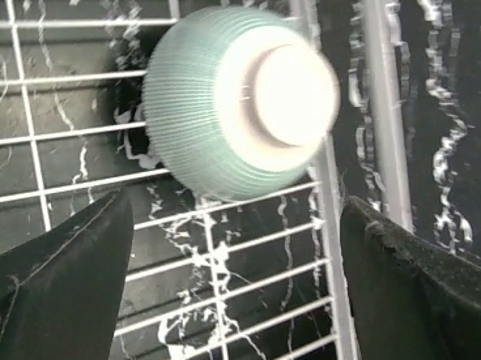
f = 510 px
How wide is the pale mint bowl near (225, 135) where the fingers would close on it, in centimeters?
approximately 10 cm
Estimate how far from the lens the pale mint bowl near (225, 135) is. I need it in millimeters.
approximately 246 mm
